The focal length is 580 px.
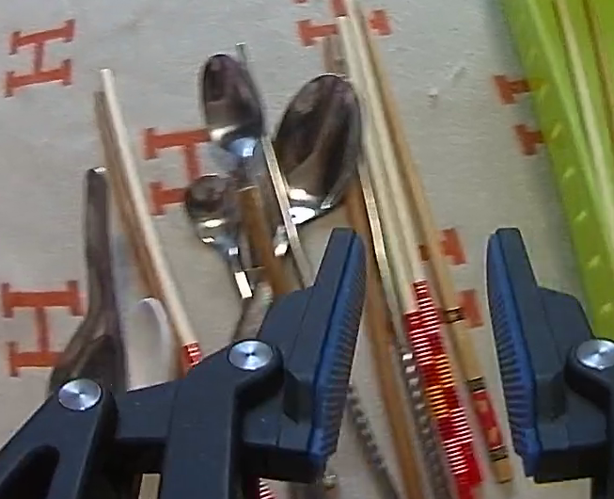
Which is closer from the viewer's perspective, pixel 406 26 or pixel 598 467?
pixel 598 467

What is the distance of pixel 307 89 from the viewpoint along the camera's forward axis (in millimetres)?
251

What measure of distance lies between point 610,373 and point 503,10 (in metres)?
0.25

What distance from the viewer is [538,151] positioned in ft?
0.83

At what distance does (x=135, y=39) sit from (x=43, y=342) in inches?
6.48

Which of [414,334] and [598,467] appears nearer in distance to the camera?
[598,467]

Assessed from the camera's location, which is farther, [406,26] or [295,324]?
[406,26]

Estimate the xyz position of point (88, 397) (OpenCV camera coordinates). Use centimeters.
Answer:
(-3.3, 2.3, 8.1)

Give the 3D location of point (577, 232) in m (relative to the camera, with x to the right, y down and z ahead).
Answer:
(0.116, -0.004, 0.232)

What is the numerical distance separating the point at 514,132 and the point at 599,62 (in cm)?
6.4

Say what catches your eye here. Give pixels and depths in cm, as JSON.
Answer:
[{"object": "H-patterned cloth", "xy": [2, 22], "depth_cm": 30.6}]

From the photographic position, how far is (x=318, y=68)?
0.906ft

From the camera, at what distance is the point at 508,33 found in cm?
27.1

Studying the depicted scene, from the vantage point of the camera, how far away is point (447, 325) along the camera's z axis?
23.8 centimetres

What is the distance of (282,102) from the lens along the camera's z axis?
273mm

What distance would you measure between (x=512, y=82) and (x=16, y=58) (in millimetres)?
279

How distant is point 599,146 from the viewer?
0.815 ft

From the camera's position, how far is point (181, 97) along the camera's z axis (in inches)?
11.01
